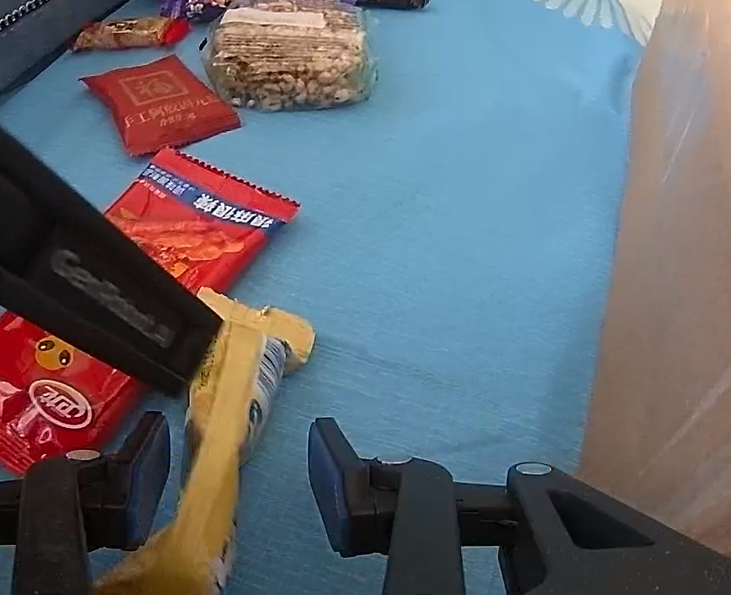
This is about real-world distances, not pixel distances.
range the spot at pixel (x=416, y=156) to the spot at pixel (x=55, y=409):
8 inches
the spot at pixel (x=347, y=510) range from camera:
4 inches
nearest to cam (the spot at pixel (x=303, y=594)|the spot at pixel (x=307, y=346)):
the spot at pixel (x=303, y=594)
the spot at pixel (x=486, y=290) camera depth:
9 inches
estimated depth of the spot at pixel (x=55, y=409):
7 inches
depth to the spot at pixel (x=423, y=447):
8 inches
